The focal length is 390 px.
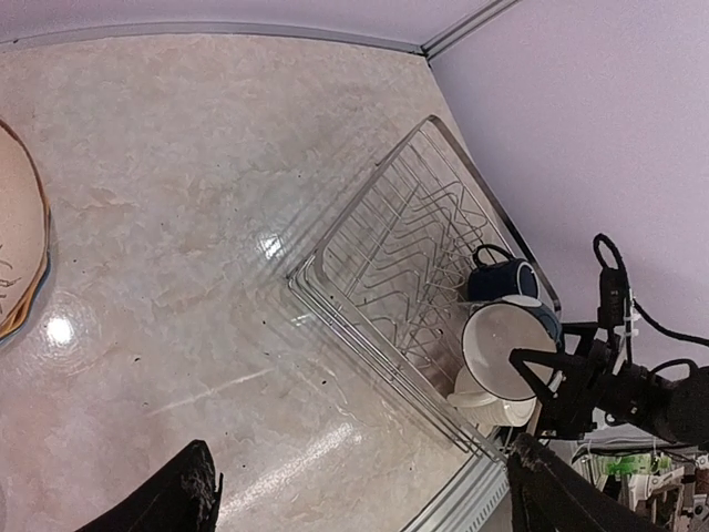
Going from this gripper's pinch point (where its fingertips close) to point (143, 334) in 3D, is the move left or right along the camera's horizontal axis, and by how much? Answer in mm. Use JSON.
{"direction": "left", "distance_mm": 193}

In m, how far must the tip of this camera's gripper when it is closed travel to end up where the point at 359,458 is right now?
0.375

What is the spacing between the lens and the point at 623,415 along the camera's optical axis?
28.5 centimetres

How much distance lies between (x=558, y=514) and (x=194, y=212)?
38.7 centimetres

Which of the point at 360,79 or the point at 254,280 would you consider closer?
the point at 254,280

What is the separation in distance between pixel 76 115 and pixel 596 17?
2.726 ft

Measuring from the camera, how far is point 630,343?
0.289 metres

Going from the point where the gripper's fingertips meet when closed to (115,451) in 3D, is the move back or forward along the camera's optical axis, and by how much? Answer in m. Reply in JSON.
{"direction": "forward", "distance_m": 0.177}

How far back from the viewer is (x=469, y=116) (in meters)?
0.799

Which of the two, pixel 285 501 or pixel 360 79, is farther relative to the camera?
pixel 360 79

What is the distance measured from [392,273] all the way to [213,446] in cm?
31.6

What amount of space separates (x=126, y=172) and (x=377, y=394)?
0.378 m

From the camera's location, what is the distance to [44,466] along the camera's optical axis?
22.6 centimetres

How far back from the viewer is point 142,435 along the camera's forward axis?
291mm

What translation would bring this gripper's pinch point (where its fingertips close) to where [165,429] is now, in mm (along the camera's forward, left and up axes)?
(211, 173, -96)

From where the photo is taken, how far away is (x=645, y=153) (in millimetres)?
559

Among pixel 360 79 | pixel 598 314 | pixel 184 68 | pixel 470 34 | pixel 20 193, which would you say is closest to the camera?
pixel 20 193

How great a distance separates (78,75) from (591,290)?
0.919m

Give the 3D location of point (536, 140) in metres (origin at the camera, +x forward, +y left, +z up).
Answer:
(0.708, -0.367, 0.256)

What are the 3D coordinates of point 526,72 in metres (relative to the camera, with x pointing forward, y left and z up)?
(0.674, -0.346, 0.393)

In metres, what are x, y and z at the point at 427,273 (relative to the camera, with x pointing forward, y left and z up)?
(0.573, -0.105, -0.009)

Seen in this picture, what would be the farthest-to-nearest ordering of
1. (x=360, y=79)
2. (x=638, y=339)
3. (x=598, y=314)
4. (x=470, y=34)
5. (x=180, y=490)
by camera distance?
(x=470, y=34) → (x=638, y=339) → (x=360, y=79) → (x=598, y=314) → (x=180, y=490)

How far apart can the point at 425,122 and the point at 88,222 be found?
0.413m

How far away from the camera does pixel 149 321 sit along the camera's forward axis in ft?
1.055

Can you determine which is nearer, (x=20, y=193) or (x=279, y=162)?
(x=20, y=193)

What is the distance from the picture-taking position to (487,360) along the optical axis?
17.12 inches

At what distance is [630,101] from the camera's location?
0.548 meters
